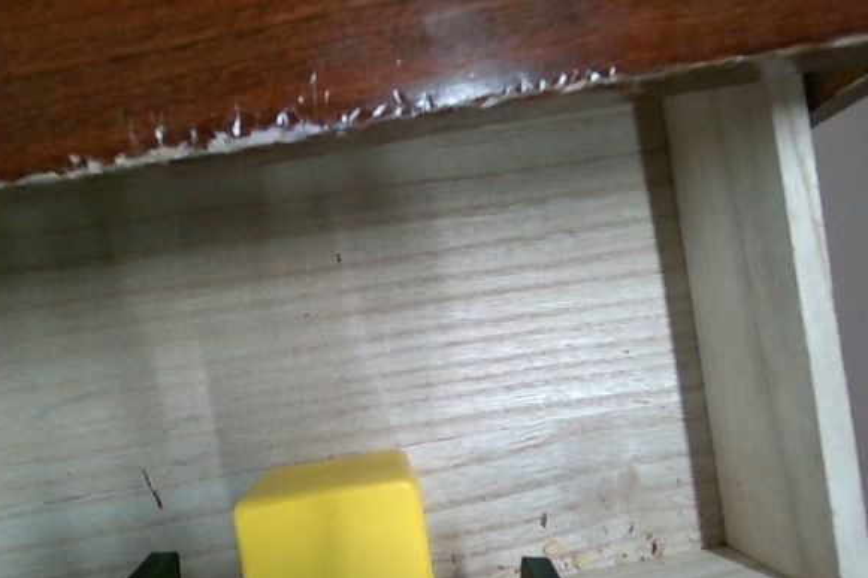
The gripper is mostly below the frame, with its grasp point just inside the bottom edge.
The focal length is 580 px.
**Question:** In the hand cam, gripper up or down to aim squarely at the yellow block at [332, 530]?
**Answer:** up

